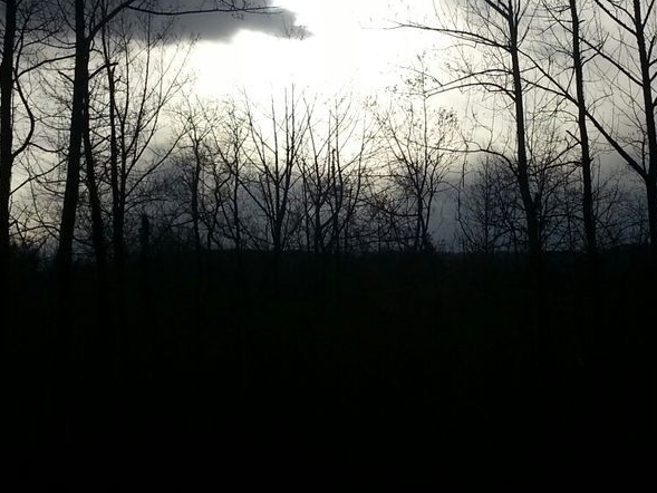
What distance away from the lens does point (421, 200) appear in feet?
116

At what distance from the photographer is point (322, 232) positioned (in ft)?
128

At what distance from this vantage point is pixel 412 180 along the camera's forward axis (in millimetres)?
35059

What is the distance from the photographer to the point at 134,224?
22.5 metres

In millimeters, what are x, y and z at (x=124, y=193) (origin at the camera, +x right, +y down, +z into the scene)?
(-4094, -1106, 16373)

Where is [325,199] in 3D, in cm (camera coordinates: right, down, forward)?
(-13, -243, 3989)

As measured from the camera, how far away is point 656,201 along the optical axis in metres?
12.4

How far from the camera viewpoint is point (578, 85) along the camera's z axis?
1325 cm

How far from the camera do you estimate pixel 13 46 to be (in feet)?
37.4

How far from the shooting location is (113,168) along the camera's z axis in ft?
52.0

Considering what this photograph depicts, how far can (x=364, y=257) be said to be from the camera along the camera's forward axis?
1461 inches
